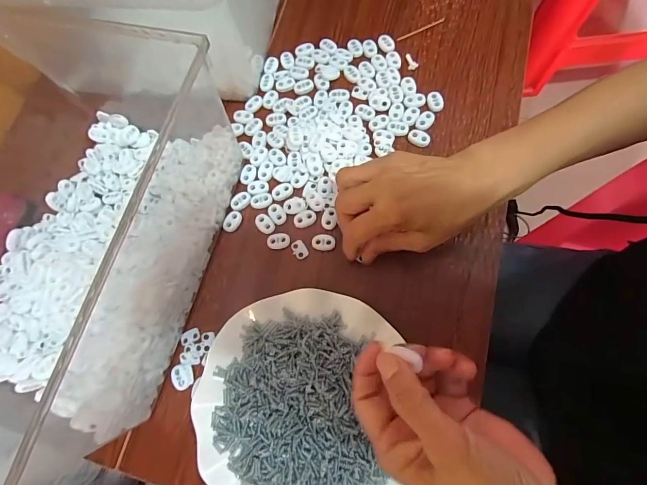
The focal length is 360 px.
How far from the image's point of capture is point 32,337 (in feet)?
1.08

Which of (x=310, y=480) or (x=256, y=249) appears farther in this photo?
(x=256, y=249)

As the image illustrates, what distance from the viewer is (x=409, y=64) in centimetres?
39.0

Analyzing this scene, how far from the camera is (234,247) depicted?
0.37 m

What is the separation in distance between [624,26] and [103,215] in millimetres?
1422

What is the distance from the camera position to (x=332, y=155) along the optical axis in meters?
0.36

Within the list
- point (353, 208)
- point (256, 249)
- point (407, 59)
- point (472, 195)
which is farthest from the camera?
point (407, 59)

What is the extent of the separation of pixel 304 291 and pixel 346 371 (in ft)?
0.25

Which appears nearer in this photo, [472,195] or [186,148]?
[472,195]

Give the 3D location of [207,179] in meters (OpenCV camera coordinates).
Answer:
(-0.120, -0.066, 0.371)

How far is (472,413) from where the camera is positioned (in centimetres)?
23.2

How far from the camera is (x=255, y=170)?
376 mm

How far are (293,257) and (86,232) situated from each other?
0.21 metres

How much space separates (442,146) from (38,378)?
1.440ft

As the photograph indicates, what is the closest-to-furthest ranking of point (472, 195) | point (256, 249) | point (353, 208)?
1. point (472, 195)
2. point (353, 208)
3. point (256, 249)

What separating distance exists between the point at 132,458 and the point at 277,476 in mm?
140

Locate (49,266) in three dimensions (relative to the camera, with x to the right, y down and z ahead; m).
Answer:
(-0.251, 0.022, 0.327)

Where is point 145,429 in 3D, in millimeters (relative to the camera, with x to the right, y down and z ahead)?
(-160, 168, 322)

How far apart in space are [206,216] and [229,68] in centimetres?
16.0

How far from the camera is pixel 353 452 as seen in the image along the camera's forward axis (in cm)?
27.9

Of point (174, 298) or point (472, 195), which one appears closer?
point (472, 195)

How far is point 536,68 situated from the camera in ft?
2.82

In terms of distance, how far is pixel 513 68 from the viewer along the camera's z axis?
1.243ft
